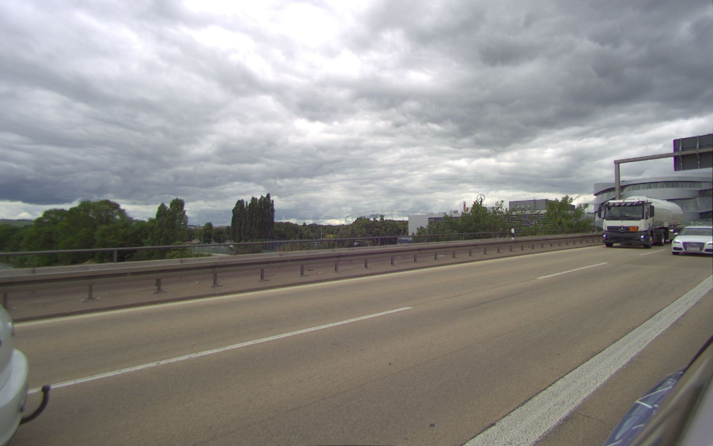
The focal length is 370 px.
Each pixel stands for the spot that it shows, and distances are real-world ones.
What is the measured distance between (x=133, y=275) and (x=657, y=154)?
139 ft

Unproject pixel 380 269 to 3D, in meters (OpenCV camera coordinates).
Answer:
(0.94, 1.64, 12.34)

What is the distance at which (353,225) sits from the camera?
59.3 meters

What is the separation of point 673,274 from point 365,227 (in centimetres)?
4488

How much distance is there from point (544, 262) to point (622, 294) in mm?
6782

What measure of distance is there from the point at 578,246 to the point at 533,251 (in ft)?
20.3

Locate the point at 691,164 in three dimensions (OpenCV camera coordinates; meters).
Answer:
(30.06, -4.61, 32.58)

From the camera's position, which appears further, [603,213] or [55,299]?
[603,213]

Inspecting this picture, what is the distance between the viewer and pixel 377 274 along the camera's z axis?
38.3 feet

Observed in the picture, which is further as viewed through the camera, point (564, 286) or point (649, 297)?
point (564, 286)

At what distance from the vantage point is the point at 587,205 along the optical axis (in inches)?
1246

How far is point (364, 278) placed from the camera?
10.8 m

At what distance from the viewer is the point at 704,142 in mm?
31837

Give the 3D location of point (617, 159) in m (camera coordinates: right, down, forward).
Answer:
(26.02, -5.56, 36.11)

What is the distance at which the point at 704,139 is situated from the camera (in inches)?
1256

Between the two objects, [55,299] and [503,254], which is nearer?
[55,299]

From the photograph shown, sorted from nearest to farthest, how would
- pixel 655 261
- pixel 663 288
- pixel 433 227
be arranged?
pixel 663 288
pixel 655 261
pixel 433 227

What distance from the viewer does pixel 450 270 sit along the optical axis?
1258 centimetres

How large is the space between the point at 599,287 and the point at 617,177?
3427 cm

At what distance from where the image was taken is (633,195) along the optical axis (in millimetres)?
25572

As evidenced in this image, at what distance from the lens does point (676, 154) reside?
109ft

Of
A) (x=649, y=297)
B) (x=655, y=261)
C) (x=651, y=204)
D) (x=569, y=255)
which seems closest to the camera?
(x=649, y=297)

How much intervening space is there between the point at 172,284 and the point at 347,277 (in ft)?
15.7
